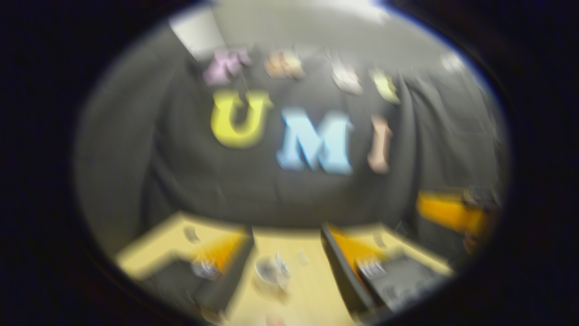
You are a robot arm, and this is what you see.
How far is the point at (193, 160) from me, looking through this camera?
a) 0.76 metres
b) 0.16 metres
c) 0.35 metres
a) 0.76 metres
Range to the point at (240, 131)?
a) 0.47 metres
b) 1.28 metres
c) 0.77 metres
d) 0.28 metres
c) 0.77 metres
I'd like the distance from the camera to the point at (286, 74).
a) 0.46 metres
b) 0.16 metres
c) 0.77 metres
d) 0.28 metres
c) 0.77 metres
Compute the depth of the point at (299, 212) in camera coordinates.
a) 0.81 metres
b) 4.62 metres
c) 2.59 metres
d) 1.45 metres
a) 0.81 metres
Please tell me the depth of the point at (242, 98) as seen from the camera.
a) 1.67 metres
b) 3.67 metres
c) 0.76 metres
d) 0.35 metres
c) 0.76 metres
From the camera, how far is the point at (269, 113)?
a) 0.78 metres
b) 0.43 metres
a) 0.78 metres
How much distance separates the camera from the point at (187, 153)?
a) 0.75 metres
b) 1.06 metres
a) 0.75 metres
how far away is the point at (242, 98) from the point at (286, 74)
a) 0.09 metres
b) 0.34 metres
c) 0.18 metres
b) 0.34 metres
